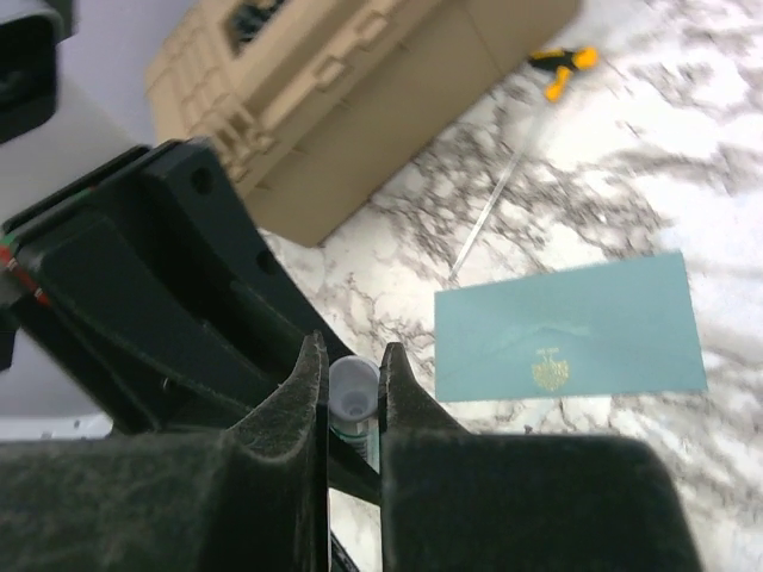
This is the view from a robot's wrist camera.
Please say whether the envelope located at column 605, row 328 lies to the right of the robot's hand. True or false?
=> true
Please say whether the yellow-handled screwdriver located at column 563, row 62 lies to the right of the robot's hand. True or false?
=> true
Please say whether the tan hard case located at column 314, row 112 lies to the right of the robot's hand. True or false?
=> false
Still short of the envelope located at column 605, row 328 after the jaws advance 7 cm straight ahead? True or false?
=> true
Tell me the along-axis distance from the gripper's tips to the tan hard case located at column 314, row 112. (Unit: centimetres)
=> 30.8
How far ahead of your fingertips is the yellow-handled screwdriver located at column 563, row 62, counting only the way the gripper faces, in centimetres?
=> 38.2
